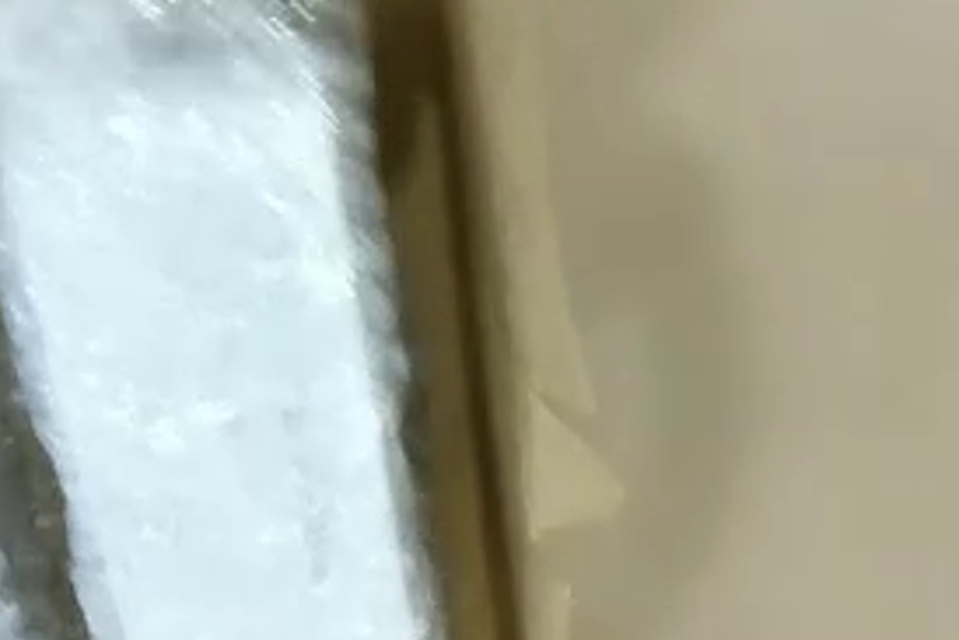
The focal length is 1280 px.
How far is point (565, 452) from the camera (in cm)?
18.9
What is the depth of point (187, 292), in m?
0.183
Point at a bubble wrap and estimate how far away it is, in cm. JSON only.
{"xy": [152, 99], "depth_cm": 17.3}
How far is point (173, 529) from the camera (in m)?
0.195
